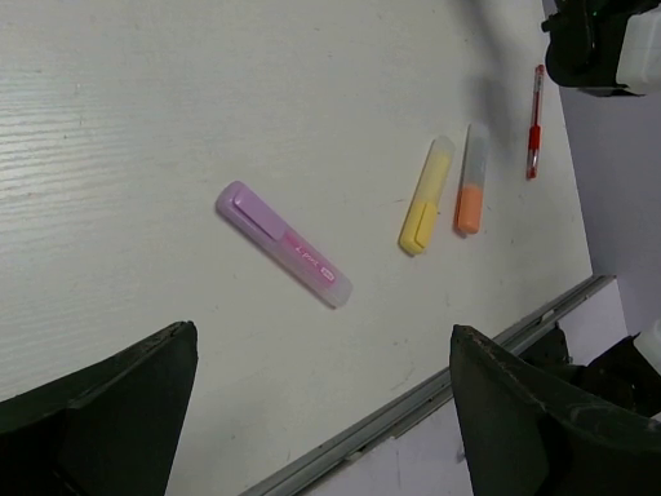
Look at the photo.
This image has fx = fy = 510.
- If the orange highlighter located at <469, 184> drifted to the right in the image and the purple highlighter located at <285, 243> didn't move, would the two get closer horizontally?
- No
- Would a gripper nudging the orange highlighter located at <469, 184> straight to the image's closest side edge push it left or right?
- Right
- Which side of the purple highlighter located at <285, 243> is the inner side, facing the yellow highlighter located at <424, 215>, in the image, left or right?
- Right
